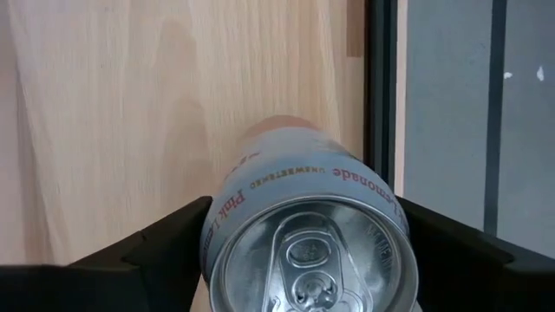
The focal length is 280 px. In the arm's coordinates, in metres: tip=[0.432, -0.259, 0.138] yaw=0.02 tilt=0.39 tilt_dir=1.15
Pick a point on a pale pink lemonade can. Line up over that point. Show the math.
Pale pink lemonade can: at (303, 251)
Going straight down, the gripper lands at: (303, 205)
Gap right in the picture ≈ -0.007 m
Gap up in the picture ≈ -0.008 m
Picture right, in the arm's axes = (cos(yaw), sin(yaw)) = (cos(0.02), sin(0.02)) = (1.000, 0.020)
Picture up, in the arm's axes = (-sin(yaw), cos(yaw)) = (-0.020, 1.000)
Move = gap right × picture right + gap up × picture up = -0.007 × (1.000, 0.020) + (-0.008) × (-0.020, 1.000) = (-0.007, -0.008) m
New position = tip + move = (0.432, -0.259) + (-0.007, -0.008) = (0.425, -0.267) m
Distance to move = √((-0.007)² + (-0.008)²) = 0.011 m
Lined up to begin with (within 0.02 m)? 0.011 < 0.02, so yes
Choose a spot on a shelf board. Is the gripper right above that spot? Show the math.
Shelf board: at (130, 103)
Going straight down, the gripper lands at: (303, 205)
Gap right in the picture ≈ -0.088 m
Gap up in the picture ≈ 0.052 m
Picture right, in the arm's axes = (cos(yaw), sin(yaw)) = (cos(0.02), sin(0.02)) = (1.000, 0.020)
Picture up, in the arm's axes = (-sin(yaw), cos(yaw)) = (-0.020, 1.000)
Move = gap right × picture right + gap up × picture up = -0.088 × (1.000, 0.020) + 0.052 × (-0.020, 1.000) = (-0.089, 0.050) m
New position = tip + move = (0.432, -0.259) + (-0.089, 0.050) = (0.343, -0.209) m
Distance to move = √((-0.089)² + 0.050²) = 0.102 m
Lined up (within 0.02 m)? 0.102 ≥ 0.02, so no
